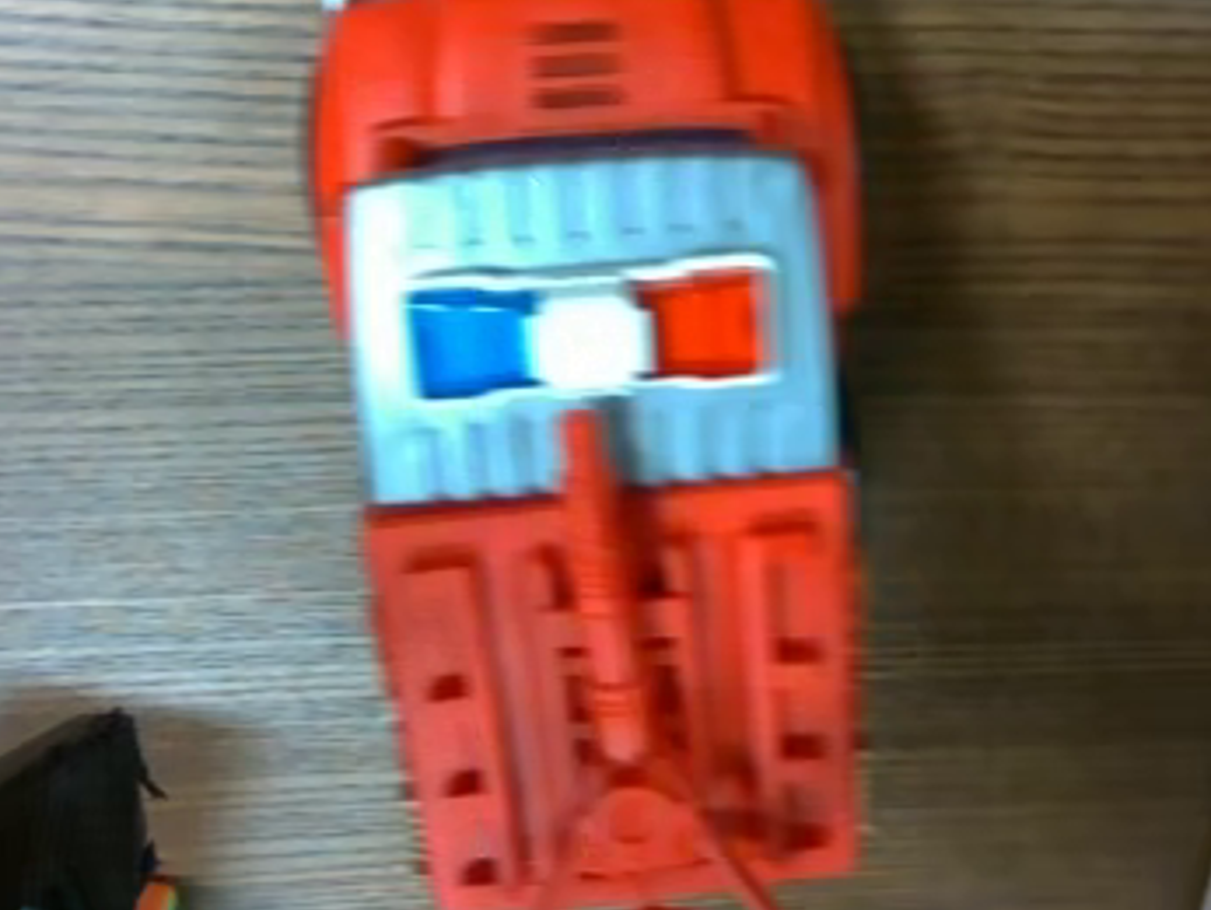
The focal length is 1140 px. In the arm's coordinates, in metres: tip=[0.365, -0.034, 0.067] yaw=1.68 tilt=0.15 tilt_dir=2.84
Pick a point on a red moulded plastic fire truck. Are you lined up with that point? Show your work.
Red moulded plastic fire truck: pixel (600, 544)
Where the gripper would land: (676, 678)
Offset right in the image ≈ -0.006 m
Offset up in the image ≈ 0.016 m
Image right, in the arm's axes = (cos(yaw), sin(yaw)) = (cos(1.68), sin(1.68)) = (-0.109, 0.994)
Image up, in the arm's axes = (-sin(yaw), cos(yaw)) = (-0.994, -0.109)
Move = offset right * image right + offset up * image up = -0.006 * (-0.109, 0.994) + 0.016 * (-0.994, -0.109) = (-0.015, -0.008) m
New position = tip + move = (0.365, -0.034) + (-0.015, -0.008) = (0.350, -0.042) m
Distance to move = sqrt((-0.015)^2 + (-0.008)^2) = 0.017 m
Lined up (within 0.02 m)? 0.017 < 0.02, so yes
